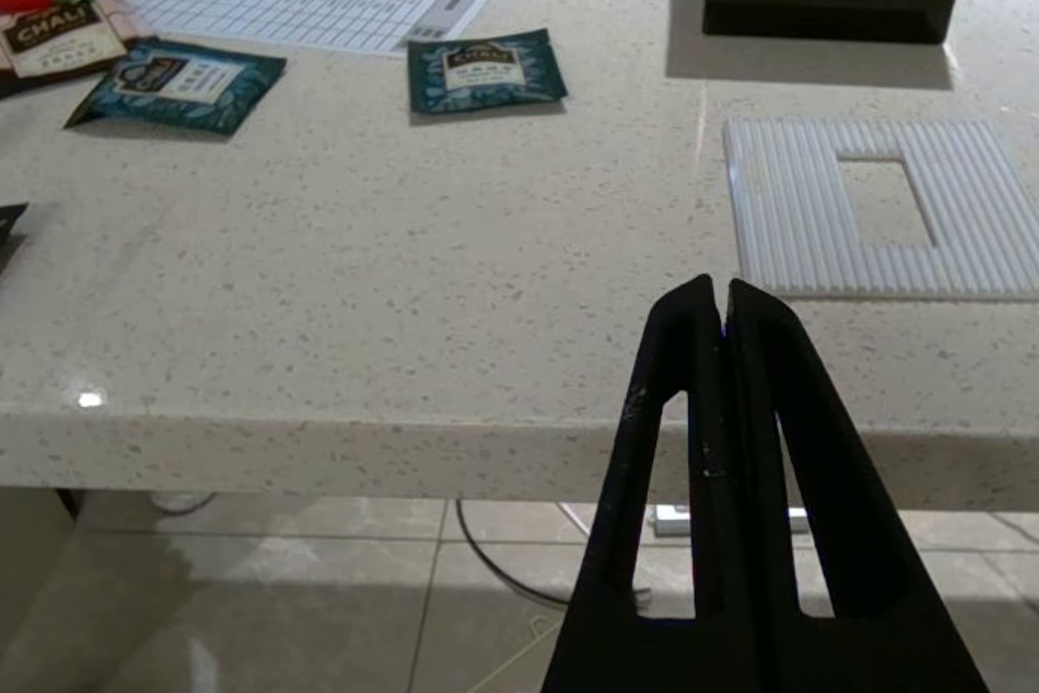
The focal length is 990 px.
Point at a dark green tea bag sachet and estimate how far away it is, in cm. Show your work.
Location: (472, 76)
Edges: (410, 79), (555, 65)
Apparent size = sqrt((555 - 410)^2 + (79 - 65)^2) = 146 px
Real size ≈ 7.3 cm
Distance from the camera = focal length * real size / apparent size = 990 * 7.3 / 146 = 49.5 cm
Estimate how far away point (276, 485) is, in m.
0.343
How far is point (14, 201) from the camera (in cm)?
41.0
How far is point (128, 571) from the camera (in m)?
1.299
